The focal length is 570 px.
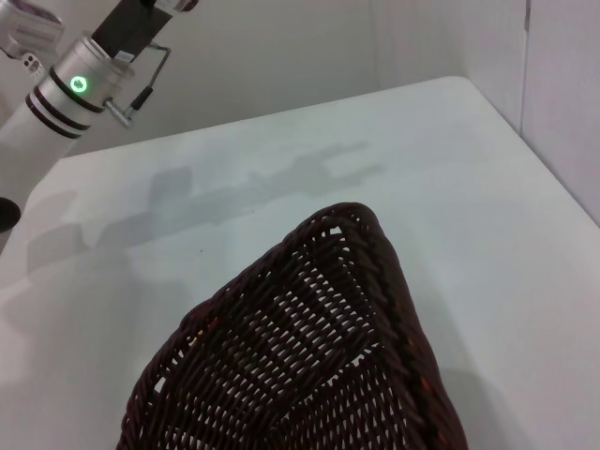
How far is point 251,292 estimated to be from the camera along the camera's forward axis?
0.40 meters

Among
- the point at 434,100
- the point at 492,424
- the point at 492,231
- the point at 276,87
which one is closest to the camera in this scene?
the point at 492,424

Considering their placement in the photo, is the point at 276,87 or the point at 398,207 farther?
the point at 276,87

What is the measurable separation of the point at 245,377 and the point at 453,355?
0.17m

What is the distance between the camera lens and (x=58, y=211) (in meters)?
0.74

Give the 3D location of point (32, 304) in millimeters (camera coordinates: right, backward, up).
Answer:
(-289, -604, -82)

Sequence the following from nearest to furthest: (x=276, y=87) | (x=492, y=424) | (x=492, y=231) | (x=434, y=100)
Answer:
(x=492, y=424), (x=492, y=231), (x=434, y=100), (x=276, y=87)

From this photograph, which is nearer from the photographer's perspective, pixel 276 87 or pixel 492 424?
pixel 492 424

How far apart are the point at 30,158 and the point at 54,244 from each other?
0.16m

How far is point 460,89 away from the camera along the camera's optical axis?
805mm

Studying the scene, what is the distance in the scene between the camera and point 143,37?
0.53 meters

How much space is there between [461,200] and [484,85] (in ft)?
0.75

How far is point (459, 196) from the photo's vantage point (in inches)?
24.40

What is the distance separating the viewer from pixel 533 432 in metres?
0.40

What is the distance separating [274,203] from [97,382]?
275 millimetres

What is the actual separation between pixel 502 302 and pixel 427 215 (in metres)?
0.14

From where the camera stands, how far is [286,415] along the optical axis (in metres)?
0.44

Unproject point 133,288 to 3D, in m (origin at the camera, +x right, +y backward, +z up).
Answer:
(-0.181, -0.597, -0.065)

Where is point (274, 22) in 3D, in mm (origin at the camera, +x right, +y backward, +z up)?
(-57, -1009, 361)

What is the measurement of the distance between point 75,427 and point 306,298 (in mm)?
231

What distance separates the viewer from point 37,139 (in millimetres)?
543

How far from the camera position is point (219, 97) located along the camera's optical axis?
3.537ft

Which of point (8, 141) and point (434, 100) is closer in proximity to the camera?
point (8, 141)
